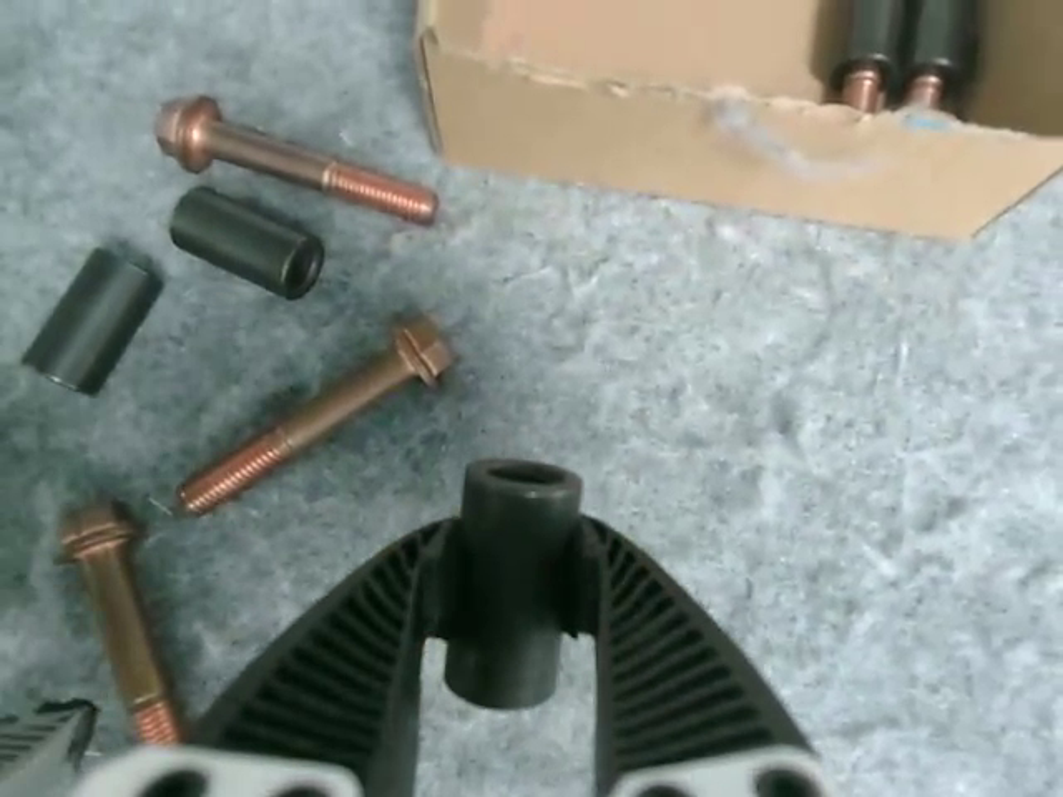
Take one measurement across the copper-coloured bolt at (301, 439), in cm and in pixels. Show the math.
True span ≈ 7.3 cm
Edges: (200, 514), (440, 336)
Span in the image = √((440 − 200)² + (514 − 336)²) = 299 px
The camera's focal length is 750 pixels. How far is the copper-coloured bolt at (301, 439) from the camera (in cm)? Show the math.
Distance from the camera = focal length × true span ÷ span in the image = 750 × 7.3 ÷ 299 = 18.3 cm
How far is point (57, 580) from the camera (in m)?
0.18
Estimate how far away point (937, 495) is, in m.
0.20
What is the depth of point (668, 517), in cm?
19.3
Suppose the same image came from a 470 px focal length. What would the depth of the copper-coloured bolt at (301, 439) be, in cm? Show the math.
Distance from the camera = focal length × true span ÷ span in the image = 470 × 7.3 ÷ 299 = 11.5 cm
